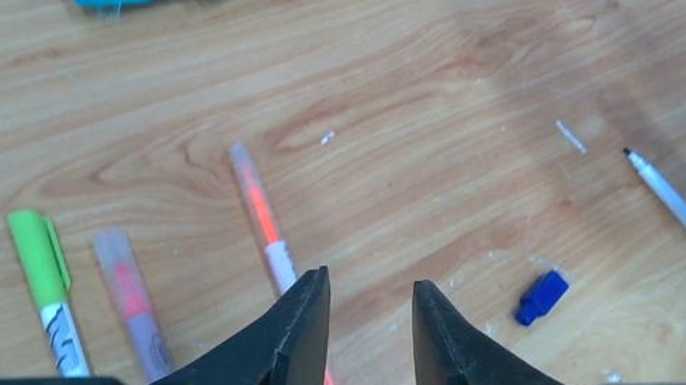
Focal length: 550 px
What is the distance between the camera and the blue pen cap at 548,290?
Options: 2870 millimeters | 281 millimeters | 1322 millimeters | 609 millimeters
281 millimeters
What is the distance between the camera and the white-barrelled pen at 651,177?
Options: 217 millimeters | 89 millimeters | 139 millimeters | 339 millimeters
339 millimeters
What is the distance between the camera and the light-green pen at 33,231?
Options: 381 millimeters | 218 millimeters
218 millimeters
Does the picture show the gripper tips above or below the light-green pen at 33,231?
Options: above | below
below
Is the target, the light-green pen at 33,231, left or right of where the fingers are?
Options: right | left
left
